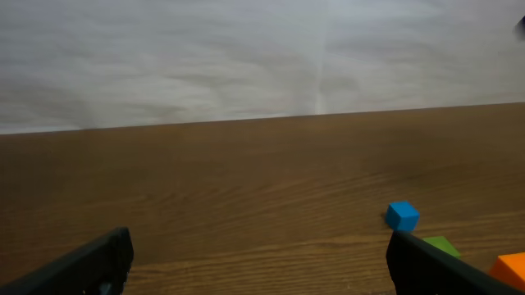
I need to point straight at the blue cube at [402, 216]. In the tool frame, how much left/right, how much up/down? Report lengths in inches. 6.6 inches to the right / 5.8 inches down.
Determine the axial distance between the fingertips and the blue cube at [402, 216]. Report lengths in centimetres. Roughly 19.3 centimetres.
